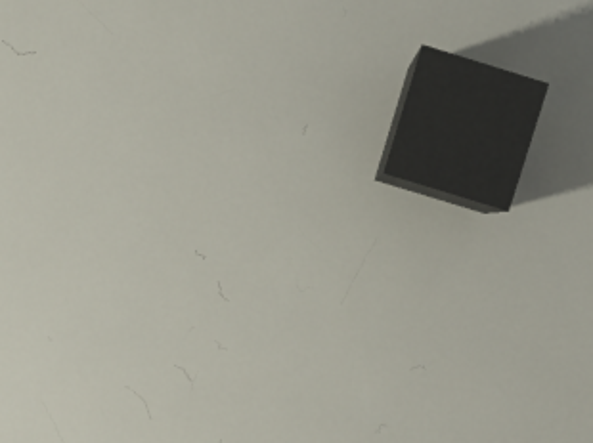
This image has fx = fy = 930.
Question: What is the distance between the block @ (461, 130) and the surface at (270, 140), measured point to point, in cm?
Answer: 5.1 cm

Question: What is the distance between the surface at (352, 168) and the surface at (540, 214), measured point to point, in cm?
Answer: 4.7 cm

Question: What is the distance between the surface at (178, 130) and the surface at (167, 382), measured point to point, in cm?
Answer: 6.2 cm

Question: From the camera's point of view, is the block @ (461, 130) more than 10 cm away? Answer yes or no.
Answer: yes

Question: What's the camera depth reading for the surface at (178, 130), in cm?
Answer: 22.9 cm

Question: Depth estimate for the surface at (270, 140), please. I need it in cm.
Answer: 22.9 cm

